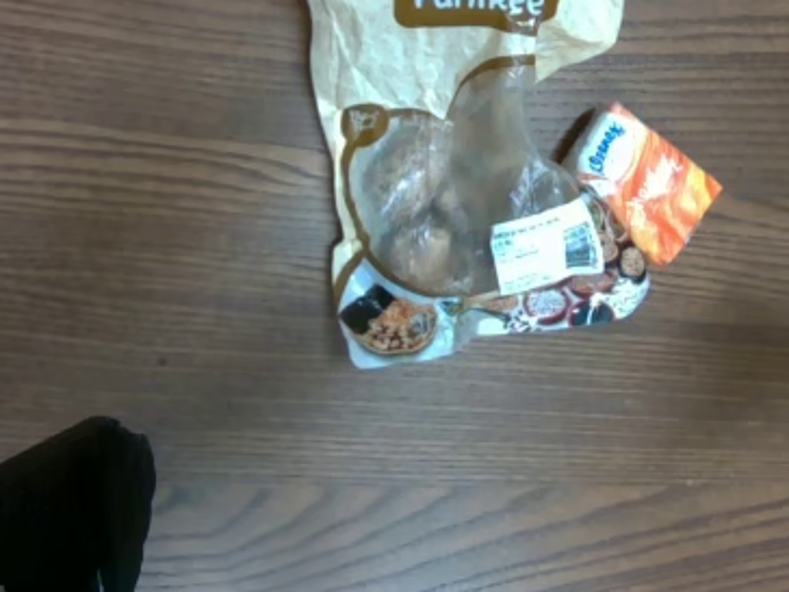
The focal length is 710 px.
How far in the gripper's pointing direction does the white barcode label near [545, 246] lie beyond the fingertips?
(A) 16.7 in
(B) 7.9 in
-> B
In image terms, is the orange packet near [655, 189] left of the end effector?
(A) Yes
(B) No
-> B
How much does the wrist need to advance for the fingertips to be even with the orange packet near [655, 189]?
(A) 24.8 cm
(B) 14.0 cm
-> A
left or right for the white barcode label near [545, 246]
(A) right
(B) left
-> A
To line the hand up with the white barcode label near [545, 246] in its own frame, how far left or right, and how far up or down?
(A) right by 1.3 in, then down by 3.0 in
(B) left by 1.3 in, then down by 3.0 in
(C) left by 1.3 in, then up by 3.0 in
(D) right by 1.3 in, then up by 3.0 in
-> A
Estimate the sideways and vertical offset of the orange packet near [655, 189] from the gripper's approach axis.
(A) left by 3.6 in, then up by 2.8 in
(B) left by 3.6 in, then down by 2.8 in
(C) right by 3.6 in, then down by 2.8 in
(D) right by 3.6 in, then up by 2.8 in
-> C
